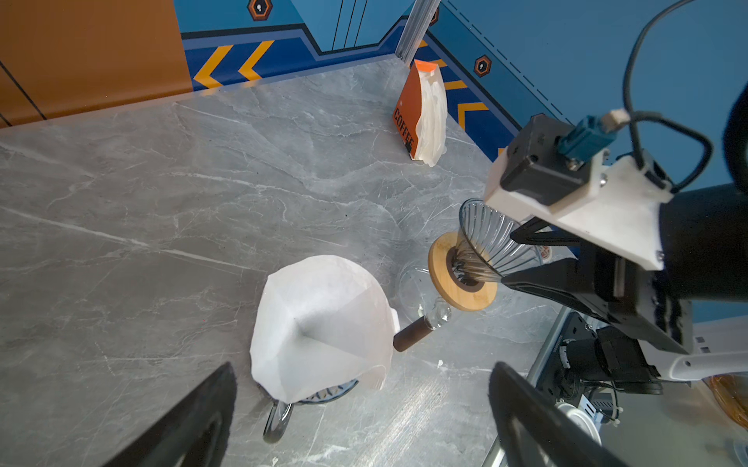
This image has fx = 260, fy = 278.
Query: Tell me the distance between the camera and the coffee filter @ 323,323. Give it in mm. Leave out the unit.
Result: 258
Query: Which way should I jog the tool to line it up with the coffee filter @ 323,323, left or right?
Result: left
